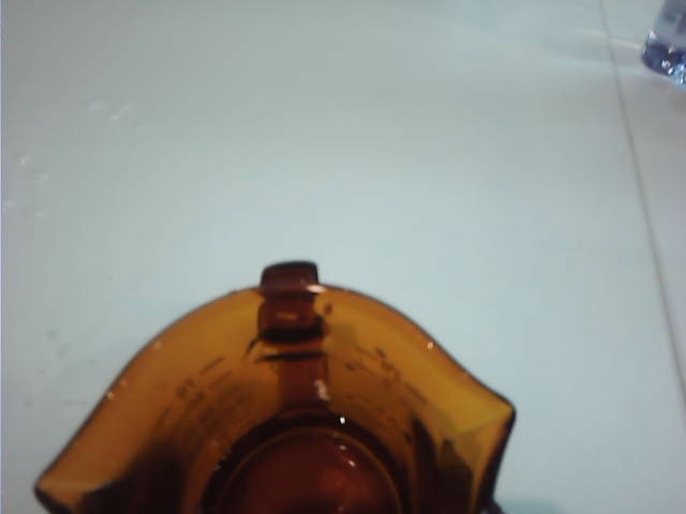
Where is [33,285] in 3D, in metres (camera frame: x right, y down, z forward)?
(-0.104, 0.010, 0.162)

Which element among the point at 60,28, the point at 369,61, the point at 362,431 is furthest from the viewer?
the point at 60,28

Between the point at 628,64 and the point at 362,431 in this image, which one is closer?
the point at 362,431

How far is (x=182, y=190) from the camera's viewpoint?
0.191m

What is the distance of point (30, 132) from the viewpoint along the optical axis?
0.699 ft

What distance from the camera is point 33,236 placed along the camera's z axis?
17.5cm

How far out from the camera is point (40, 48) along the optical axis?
25.6 centimetres

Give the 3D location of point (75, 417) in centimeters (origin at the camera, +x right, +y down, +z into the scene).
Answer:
(-7.5, 4.5, 13.5)

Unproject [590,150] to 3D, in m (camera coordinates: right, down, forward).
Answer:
(0.102, -0.045, 0.208)

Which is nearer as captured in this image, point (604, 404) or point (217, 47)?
point (604, 404)

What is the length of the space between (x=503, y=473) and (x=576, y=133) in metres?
0.153

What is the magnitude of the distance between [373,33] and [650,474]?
0.237 m

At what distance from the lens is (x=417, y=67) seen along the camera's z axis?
0.247 m

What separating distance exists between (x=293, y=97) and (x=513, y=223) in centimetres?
11.8

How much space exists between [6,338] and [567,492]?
165mm

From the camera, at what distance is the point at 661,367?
0.145m

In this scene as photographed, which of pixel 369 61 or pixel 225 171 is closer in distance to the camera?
pixel 225 171

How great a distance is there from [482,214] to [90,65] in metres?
0.207

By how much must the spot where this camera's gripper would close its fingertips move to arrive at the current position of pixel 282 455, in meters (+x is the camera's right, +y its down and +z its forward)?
(-0.007, 0.011, 0.022)

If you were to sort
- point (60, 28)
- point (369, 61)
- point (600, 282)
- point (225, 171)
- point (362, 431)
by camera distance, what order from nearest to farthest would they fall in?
point (362, 431), point (600, 282), point (225, 171), point (369, 61), point (60, 28)

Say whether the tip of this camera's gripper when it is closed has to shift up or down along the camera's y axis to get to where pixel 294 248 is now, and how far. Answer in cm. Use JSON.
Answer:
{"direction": "up", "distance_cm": 3.9}

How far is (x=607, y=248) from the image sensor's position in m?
0.174

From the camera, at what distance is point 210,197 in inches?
7.42

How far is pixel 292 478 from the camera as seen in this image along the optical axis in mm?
117

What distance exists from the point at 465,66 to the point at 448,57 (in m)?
0.012

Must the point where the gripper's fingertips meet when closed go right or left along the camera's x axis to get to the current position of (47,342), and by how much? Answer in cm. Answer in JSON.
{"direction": "left", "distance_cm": 8.3}

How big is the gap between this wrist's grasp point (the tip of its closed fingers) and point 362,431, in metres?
0.025
